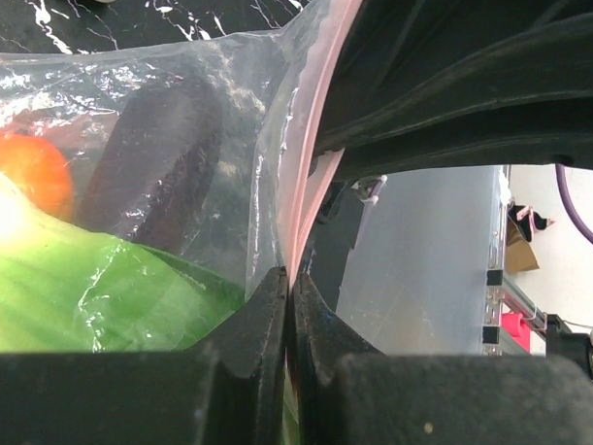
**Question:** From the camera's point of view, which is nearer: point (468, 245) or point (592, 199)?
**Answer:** point (468, 245)

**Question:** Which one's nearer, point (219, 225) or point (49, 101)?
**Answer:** point (49, 101)

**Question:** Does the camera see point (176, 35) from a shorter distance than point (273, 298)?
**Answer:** No

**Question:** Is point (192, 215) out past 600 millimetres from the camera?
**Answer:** No

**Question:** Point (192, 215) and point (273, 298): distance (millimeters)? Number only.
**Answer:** 250

